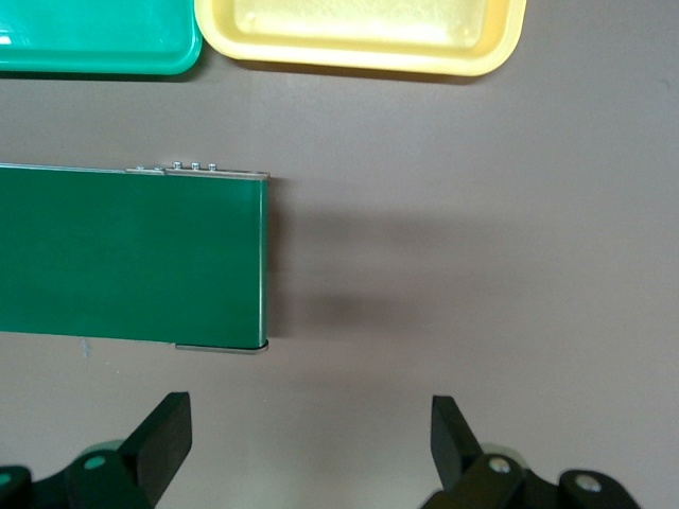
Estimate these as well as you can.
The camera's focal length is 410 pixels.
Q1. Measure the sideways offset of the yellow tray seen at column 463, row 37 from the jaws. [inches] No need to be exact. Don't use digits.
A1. Five inches to the right

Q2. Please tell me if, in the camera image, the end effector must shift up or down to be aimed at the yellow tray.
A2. Up

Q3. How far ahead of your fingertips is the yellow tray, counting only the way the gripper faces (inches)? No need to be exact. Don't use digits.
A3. Nine inches

